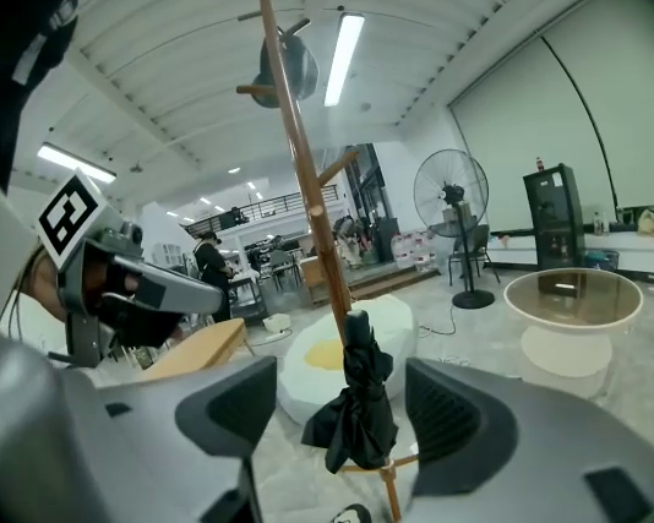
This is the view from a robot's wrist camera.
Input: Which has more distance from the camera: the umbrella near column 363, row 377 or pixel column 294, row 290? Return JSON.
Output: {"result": "pixel column 294, row 290"}
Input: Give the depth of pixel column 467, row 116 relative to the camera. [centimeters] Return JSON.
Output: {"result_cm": 187.2}
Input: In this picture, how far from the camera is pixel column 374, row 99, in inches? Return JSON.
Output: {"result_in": 90.0}
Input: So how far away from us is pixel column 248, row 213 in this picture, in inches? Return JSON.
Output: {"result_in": 334.6}
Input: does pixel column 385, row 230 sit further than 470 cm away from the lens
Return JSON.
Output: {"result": false}
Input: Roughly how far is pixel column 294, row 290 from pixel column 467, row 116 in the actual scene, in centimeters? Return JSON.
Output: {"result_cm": 398.6}
